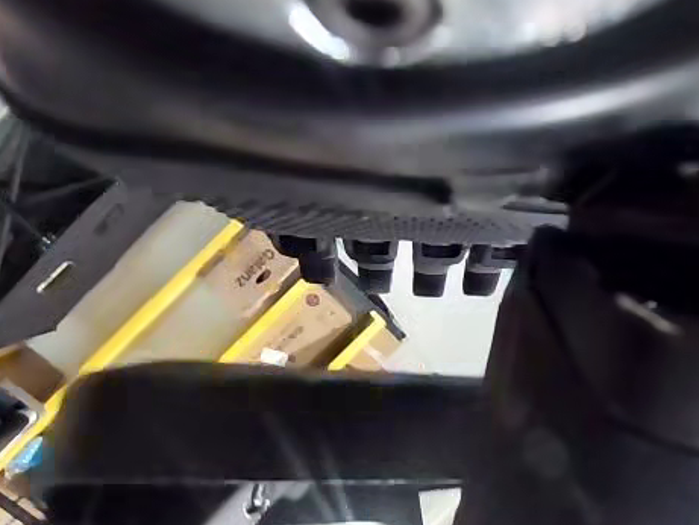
> Need the closer of pixel (155,140) and pixel (291,381) to the camera.
pixel (155,140)
> Distance from camera to pixel (228,211) minus distance to pixel (288,9): what is it, in cm? Digits only.
3.3
> What's the depth to pixel (94,102), in cm? Digits only.
8.0
> Compute the depth of pixel (508,49) in camera coordinates. Use cm. Digits only.
6.7
> Checking: how far is pixel (317,181) from my camera right now, in cm? Digits only.
7.3
